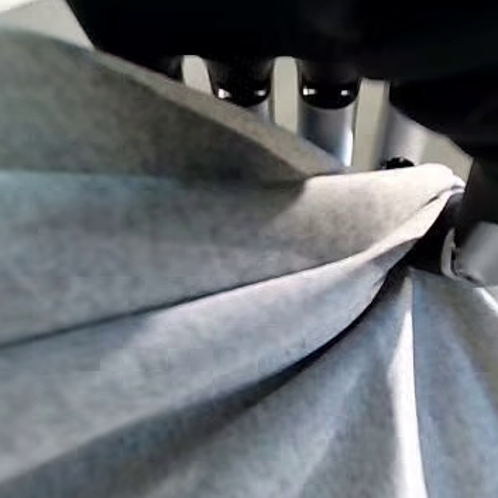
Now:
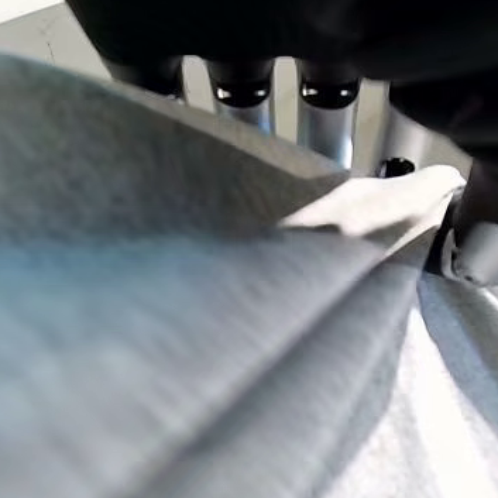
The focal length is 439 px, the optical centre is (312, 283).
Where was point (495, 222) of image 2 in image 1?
on the gripper
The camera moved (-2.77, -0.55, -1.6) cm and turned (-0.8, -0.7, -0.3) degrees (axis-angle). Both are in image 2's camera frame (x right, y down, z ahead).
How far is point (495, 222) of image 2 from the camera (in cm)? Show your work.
In image 1: it moves with the camera, so can't triangulate
Depth by eye ≈ 7.0 cm
